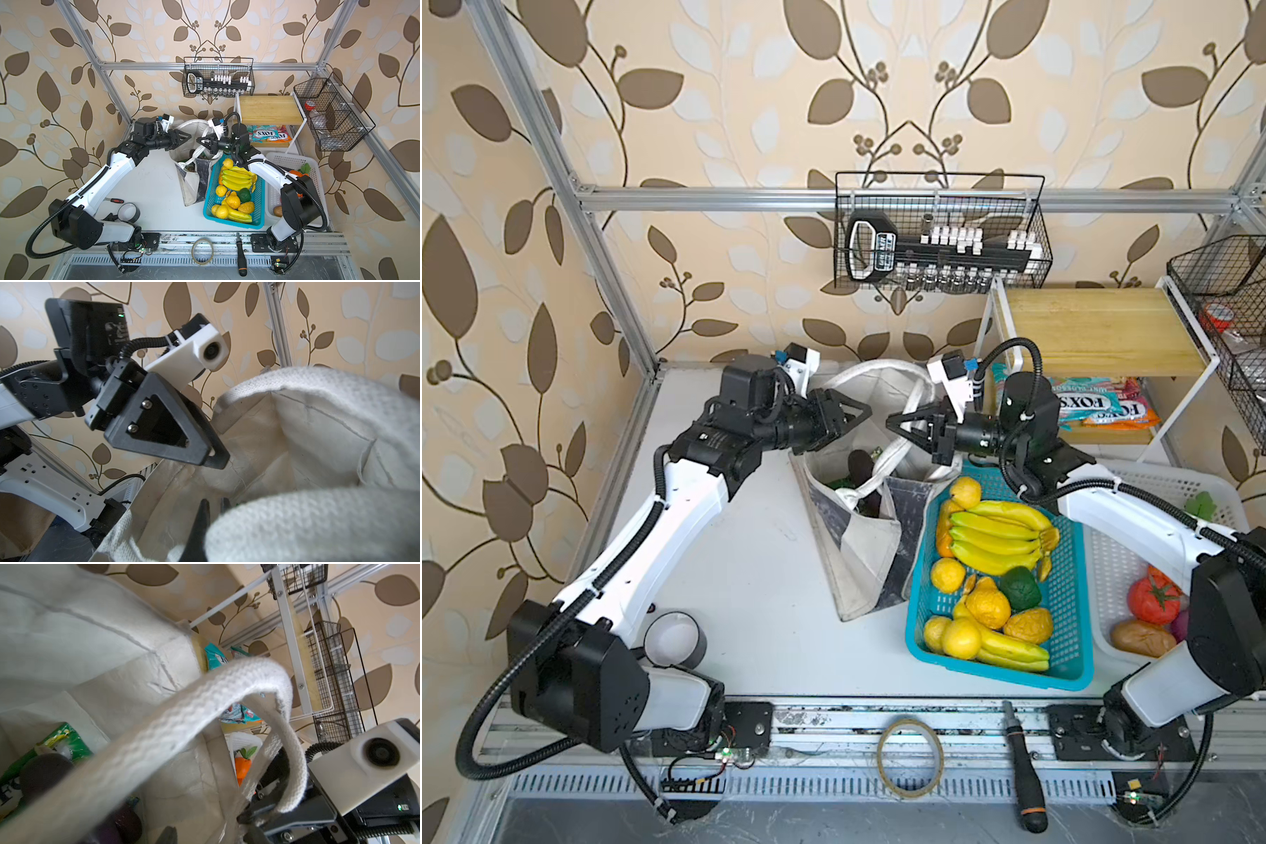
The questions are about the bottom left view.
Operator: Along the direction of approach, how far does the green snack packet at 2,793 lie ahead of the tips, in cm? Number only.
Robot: 9.8
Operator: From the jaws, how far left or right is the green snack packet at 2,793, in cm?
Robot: left by 23.2
